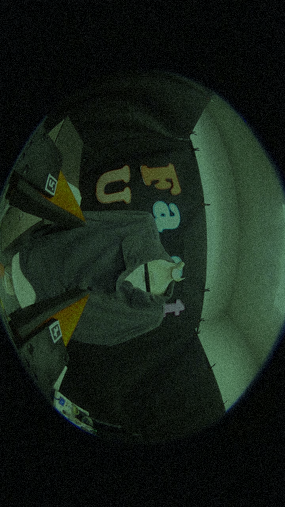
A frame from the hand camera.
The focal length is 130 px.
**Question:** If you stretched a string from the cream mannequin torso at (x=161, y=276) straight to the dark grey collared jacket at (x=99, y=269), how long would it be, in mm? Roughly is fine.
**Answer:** Just about 232 millimetres.

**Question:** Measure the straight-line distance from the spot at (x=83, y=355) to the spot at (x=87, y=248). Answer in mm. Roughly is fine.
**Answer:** Somewhere around 1274 millimetres.

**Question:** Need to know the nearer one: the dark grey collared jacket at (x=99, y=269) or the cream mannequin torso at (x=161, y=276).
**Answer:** Should be the dark grey collared jacket.

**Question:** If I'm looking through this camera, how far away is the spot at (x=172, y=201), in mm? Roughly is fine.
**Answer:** I'd say 943 millimetres.

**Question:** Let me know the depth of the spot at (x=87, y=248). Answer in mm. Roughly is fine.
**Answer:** Roughly 342 millimetres.

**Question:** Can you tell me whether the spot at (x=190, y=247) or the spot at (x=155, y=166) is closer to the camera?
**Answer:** It looks like the spot at (x=155, y=166) is nearer.

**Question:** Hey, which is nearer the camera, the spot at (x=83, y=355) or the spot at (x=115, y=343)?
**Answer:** The spot at (x=115, y=343) is in front.

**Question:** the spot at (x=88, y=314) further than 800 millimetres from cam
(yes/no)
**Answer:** No.

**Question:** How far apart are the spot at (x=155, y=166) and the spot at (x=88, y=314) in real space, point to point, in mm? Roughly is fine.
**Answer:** Approximately 1113 millimetres.

